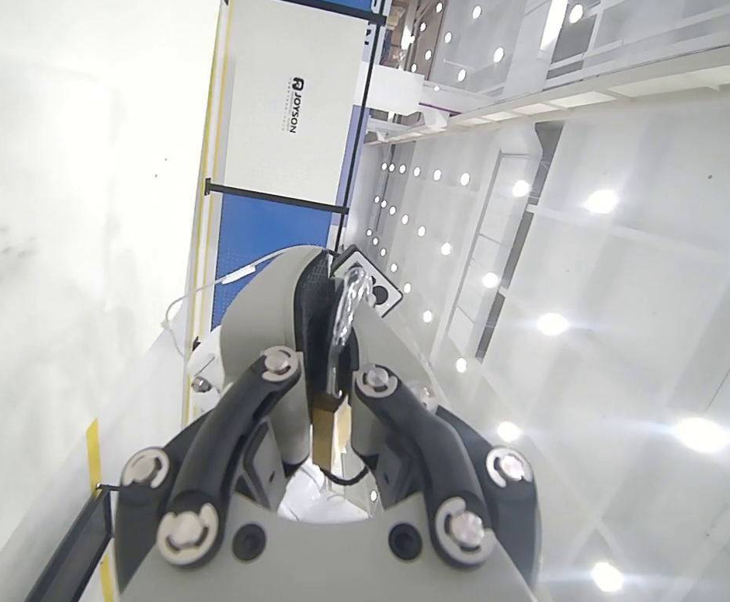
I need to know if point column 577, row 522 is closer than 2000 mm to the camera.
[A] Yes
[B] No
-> B
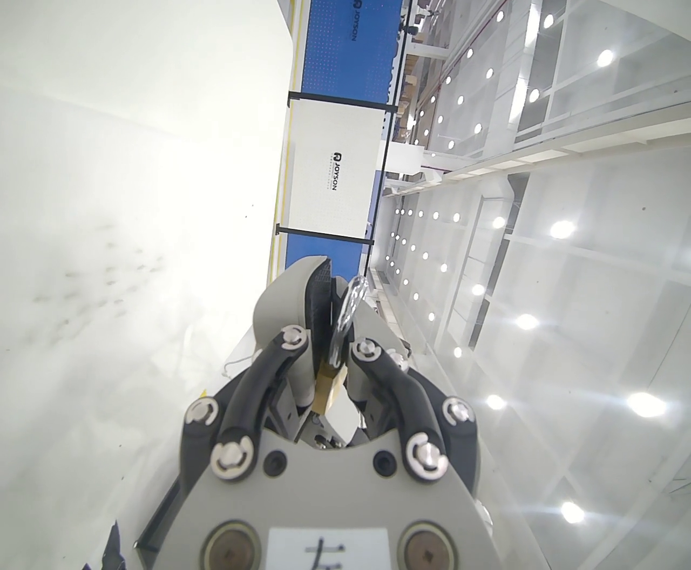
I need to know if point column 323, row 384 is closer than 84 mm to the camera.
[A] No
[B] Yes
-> A
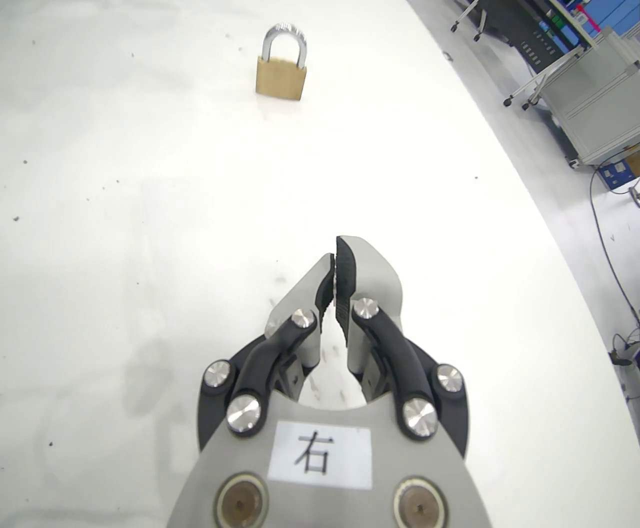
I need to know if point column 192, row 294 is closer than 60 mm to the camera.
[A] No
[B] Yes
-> A
